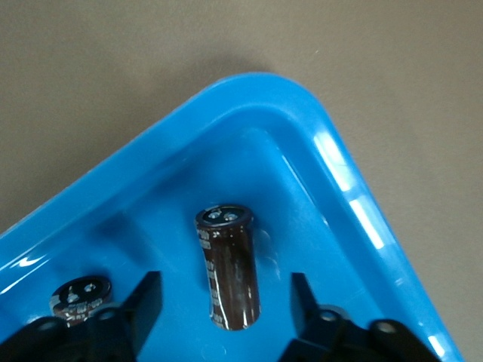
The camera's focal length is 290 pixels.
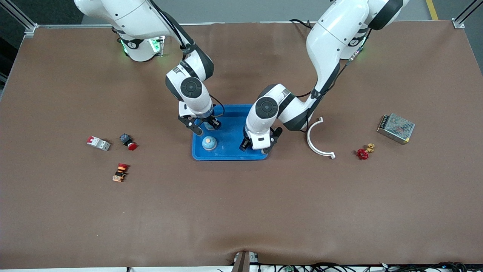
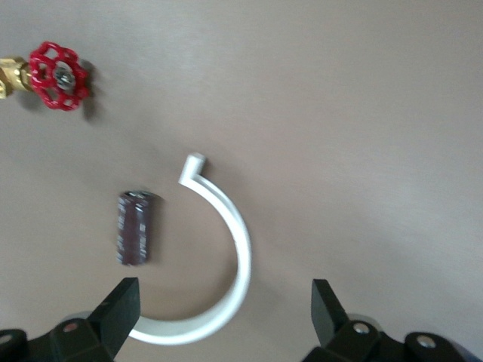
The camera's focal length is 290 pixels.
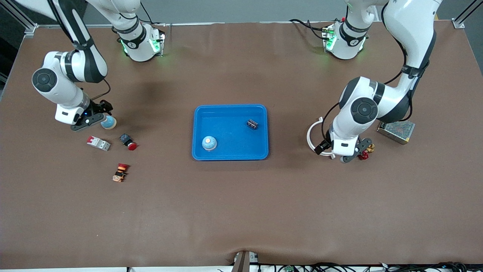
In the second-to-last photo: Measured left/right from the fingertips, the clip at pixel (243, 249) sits 1.0 centimetres right.
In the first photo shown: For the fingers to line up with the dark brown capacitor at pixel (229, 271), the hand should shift 0.3 centimetres right.
